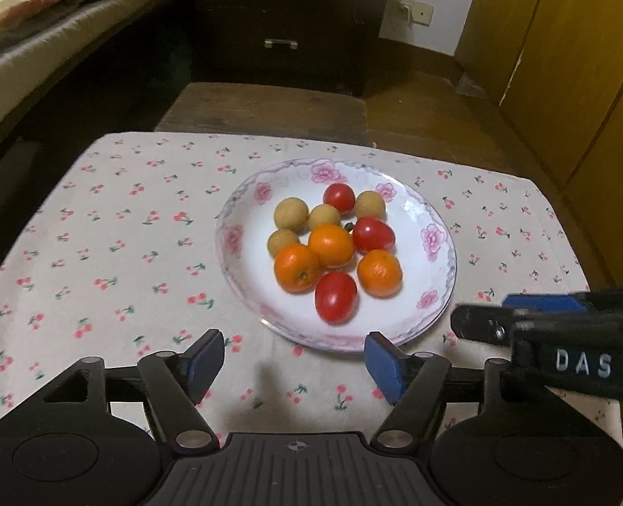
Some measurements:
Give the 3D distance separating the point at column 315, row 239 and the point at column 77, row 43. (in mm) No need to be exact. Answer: 434mm
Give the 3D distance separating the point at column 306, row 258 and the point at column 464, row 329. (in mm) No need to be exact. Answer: 116mm
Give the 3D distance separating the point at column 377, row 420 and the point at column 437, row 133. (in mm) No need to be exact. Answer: 974mm
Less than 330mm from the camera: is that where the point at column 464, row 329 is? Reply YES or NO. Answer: YES
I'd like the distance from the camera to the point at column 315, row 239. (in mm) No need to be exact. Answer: 251mm
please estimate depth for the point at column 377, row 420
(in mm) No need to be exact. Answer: 205mm
